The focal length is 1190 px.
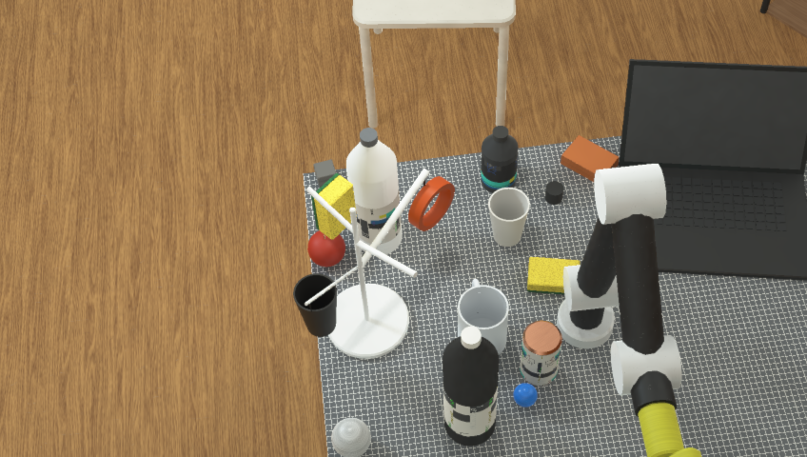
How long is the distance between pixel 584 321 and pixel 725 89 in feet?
1.739

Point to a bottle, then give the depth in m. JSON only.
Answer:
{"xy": [470, 387], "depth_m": 1.836}

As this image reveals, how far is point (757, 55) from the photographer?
12.054 feet

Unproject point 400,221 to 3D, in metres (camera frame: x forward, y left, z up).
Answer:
(2.204, 0.006, 0.013)

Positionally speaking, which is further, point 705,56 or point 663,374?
point 705,56

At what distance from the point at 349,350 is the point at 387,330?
0.078 meters

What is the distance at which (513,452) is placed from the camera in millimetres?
2011

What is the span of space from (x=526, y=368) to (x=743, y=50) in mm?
2008

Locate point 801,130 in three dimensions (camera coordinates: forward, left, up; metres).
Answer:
(2.247, -0.751, 0.184)

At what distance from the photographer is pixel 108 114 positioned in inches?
143.65

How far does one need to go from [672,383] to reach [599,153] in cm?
74.5

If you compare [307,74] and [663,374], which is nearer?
[663,374]

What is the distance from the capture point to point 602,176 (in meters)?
1.622

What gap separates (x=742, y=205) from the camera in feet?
7.397

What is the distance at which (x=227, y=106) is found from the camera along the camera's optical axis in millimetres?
3648

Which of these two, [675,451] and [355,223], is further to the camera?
[355,223]

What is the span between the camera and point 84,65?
12.354 feet

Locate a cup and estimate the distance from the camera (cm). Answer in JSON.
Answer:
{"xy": [508, 215], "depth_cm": 224.6}

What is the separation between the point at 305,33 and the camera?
3802mm
